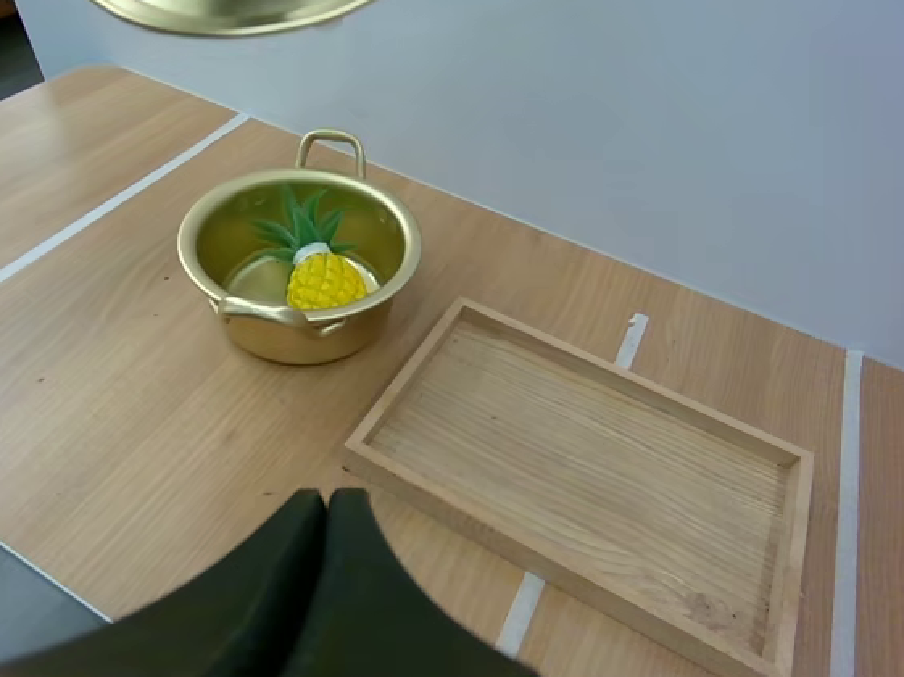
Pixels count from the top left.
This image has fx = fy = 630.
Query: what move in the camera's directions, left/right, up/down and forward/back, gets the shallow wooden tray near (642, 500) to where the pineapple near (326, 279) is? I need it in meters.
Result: left: 0.200 m, then up: 0.141 m, then forward: 0.042 m
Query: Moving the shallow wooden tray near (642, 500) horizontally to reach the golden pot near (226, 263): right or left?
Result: left
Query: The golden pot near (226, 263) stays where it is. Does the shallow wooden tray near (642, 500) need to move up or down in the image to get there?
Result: up
